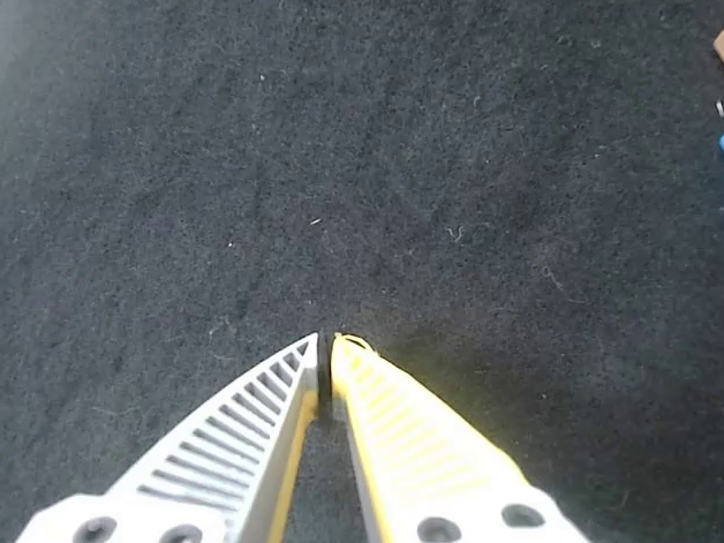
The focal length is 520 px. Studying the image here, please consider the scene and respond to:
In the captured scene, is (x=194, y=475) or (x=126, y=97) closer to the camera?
(x=194, y=475)

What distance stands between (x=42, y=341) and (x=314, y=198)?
96 mm

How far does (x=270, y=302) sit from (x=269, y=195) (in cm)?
3.2

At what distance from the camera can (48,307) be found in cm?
16.2

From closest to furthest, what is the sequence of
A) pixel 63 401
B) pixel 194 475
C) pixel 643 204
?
pixel 194 475 → pixel 643 204 → pixel 63 401

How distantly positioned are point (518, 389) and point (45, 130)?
16.8cm

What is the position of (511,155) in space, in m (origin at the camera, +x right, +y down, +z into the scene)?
(0.041, -0.032, 0.144)

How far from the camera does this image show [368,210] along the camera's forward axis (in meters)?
0.149

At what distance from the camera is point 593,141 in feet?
0.461

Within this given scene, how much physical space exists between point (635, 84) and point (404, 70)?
2.45 inches

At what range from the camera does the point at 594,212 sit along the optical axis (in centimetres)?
13.8

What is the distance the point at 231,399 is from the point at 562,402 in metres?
0.081

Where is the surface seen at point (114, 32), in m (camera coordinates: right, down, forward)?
(-0.083, -0.080, 0.173)

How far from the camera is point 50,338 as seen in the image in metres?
0.160

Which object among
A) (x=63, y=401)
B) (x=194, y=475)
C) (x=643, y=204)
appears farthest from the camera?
(x=63, y=401)

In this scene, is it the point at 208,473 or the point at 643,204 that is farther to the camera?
the point at 643,204

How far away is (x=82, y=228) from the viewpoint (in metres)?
0.164

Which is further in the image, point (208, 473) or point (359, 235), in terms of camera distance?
point (359, 235)

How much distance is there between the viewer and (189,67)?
0.166m

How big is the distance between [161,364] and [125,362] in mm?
12

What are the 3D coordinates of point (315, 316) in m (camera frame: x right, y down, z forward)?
(-0.013, 0.013, 0.147)

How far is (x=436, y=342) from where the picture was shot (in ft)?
0.458

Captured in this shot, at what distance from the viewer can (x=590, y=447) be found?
130mm
